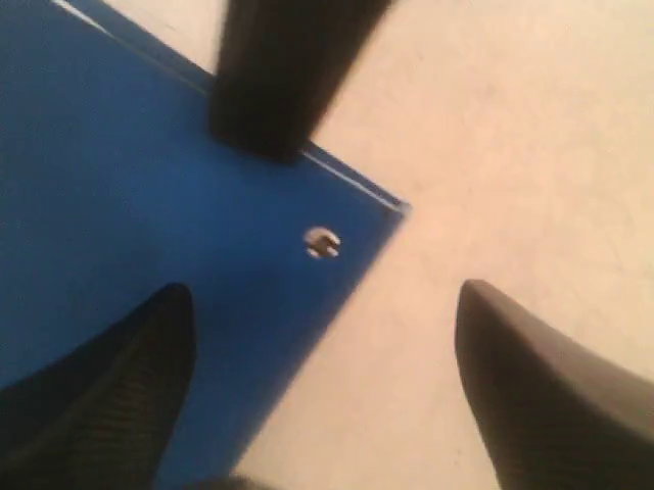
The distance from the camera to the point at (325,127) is 21.7 centimeters.
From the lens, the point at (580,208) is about 20.4 centimeters away.
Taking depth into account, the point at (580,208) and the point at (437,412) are 9.9 centimeters apart.
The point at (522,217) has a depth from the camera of 20.4 centimeters.
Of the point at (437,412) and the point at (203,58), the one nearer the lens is the point at (437,412).
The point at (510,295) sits 19.7 centimeters from the camera.
